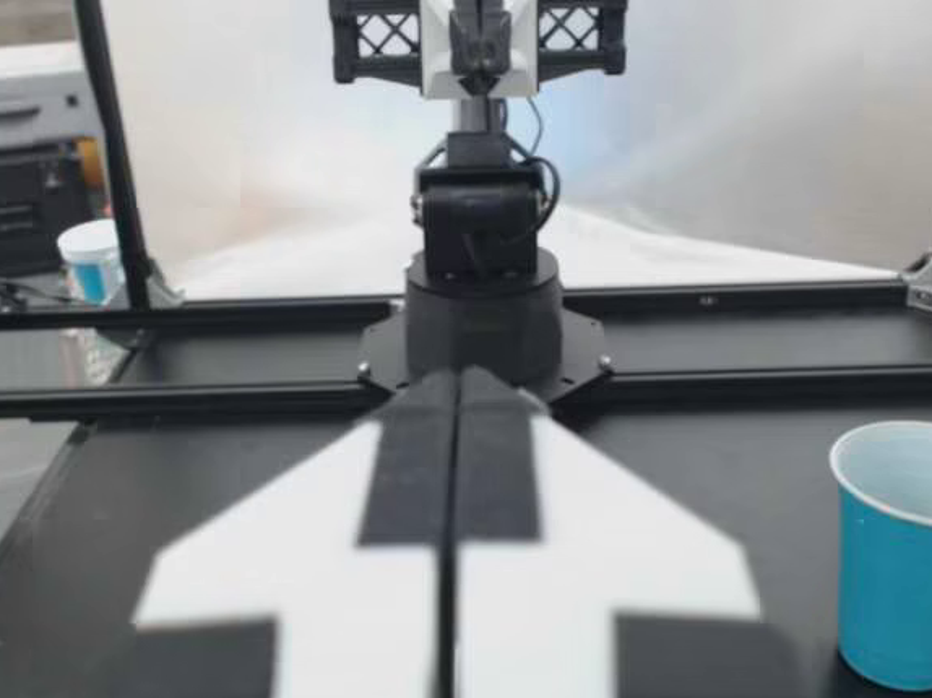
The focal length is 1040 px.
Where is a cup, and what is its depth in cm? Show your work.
Pixel: (903, 554)
Opposite edges: (897, 421), (897, 690)
Size in pixels = 690 - 421 = 269 px
Real size ≈ 14.1 cm
Depth = focal length · real size / size in pixels = 1040 · 14.1 / 269 = 54.5 cm
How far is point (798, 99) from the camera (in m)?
1.031
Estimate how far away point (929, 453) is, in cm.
54.7
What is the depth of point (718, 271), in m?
1.080
